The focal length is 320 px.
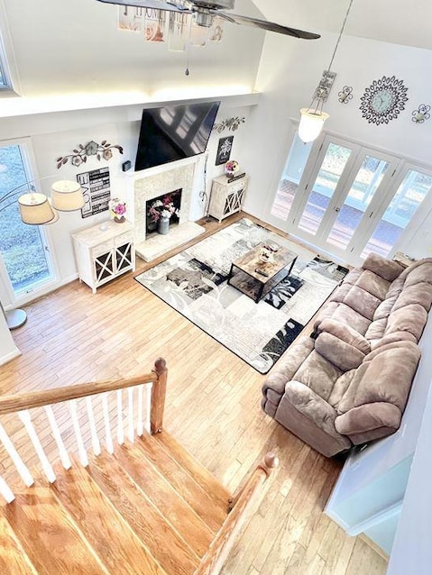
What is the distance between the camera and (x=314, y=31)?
4623 mm

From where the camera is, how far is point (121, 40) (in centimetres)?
341

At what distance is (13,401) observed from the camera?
1.34m

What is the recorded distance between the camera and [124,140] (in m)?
4.11

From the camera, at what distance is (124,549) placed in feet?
5.95

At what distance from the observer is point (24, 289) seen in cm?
409

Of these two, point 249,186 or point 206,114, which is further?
point 249,186

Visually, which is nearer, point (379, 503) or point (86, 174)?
point (379, 503)

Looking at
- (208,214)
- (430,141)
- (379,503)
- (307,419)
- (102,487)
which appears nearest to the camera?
(102,487)

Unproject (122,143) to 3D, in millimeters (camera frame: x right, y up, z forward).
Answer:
(-1245, 1913, 4127)

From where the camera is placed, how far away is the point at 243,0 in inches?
171

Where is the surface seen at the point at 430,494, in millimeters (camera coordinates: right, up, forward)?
(815, -783, 1306)

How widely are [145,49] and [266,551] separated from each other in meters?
5.22

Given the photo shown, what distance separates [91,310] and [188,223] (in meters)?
2.53

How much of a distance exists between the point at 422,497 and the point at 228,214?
18.9ft

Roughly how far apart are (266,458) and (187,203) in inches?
186

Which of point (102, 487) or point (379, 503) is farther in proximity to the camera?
point (379, 503)

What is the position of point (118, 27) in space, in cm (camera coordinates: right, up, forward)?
(-106, 283, 331)

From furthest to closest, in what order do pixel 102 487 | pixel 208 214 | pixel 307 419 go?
pixel 208 214 → pixel 307 419 → pixel 102 487

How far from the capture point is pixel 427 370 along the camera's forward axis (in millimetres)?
2520

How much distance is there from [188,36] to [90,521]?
203 inches

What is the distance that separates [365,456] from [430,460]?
5.26 feet

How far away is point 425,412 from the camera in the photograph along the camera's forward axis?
185cm
